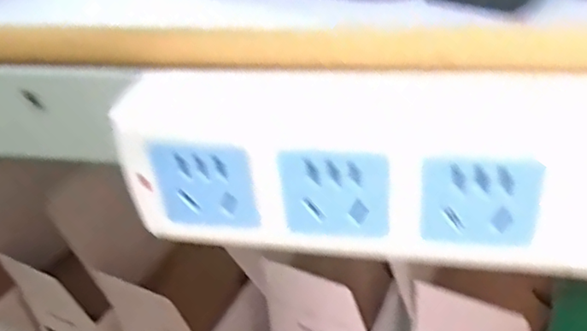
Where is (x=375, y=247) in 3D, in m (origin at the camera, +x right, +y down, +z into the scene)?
(0.026, 0.026, 0.187)

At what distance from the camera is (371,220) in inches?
7.16

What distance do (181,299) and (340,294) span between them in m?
0.206

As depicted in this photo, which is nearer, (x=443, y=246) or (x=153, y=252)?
(x=443, y=246)

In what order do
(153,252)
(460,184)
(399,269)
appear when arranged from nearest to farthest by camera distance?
(460,184), (399,269), (153,252)

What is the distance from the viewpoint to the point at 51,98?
220 mm

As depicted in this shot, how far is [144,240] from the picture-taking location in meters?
0.710

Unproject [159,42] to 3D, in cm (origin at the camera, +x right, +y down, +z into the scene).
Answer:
(-4.4, -4.1, 19.8)

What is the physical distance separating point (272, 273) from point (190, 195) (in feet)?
1.197

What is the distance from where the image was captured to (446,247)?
17.9 cm

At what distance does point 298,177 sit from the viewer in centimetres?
17.9

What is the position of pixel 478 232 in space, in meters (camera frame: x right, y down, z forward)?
(0.054, 0.020, 0.175)

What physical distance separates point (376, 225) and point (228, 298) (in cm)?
47.4

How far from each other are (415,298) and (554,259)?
37.9 cm

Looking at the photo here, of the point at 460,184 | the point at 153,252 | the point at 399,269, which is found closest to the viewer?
the point at 460,184

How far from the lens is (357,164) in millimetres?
169

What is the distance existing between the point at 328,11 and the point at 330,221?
0.223ft

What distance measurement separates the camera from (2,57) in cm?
21.7

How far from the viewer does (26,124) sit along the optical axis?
0.233m

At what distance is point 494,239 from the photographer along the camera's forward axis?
0.175 m

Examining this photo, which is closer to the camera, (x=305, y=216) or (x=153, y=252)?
(x=305, y=216)

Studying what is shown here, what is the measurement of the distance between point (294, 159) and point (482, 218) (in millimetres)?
57
